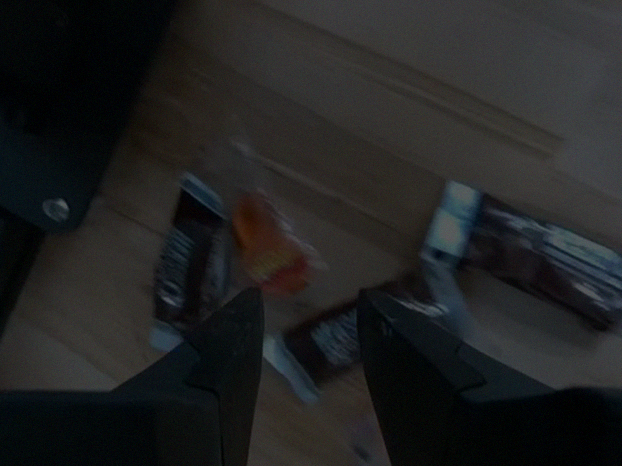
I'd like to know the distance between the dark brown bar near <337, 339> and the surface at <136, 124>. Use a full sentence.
The 3D distance between the dark brown bar near <337, 339> and the surface at <136, 124> comes to 124 mm.
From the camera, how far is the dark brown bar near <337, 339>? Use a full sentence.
The scene depth at the dark brown bar near <337, 339> is 165 mm.
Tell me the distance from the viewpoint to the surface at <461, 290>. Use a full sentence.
The estimated depth of the surface at <461, 290> from the camera is 172 mm.
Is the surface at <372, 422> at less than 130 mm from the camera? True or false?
False.
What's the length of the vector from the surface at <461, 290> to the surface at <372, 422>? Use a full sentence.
The surface at <372, 422> lies at a distance from the surface at <461, 290> of about 66 mm.
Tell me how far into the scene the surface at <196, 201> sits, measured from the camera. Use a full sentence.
The surface at <196, 201> has a depth from the camera of 168 mm.
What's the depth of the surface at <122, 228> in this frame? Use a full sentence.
Looking through the camera, the surface at <122, 228> is about 181 mm away.
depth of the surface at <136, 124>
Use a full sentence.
The distance between the lens and the surface at <136, 124> is 177 mm.
